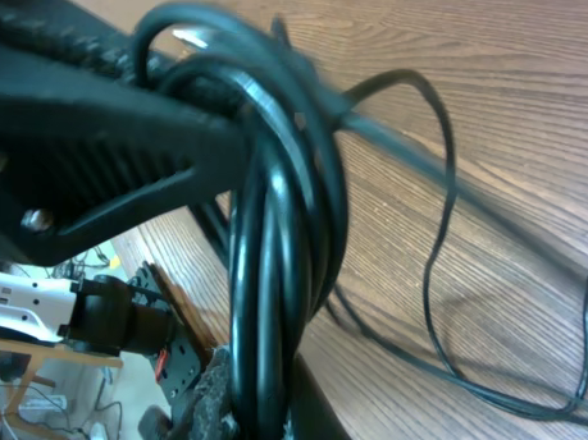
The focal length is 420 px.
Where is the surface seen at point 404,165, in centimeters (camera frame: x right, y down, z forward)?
(12.1, -6.0, 46.4)

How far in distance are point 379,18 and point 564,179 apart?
34.9 centimetres

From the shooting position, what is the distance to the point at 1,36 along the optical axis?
93 mm

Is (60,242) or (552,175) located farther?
(552,175)

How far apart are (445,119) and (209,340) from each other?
1.291 ft

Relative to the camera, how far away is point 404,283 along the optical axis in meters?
0.413

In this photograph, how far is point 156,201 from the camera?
105 mm

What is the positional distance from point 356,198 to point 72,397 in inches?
89.76

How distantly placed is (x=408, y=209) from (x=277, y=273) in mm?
387

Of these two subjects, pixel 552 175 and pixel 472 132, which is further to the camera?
pixel 472 132

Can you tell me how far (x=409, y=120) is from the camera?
0.484 metres

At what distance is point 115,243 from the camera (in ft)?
2.603

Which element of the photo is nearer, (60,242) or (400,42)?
(60,242)

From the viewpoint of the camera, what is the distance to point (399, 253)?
42.8cm

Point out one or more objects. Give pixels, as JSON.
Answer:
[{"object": "cables", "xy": [268, 220]}]

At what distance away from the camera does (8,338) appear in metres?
1.649

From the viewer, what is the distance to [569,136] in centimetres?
37.4

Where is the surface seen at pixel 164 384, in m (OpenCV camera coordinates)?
(-0.164, 0.208, 0.518)
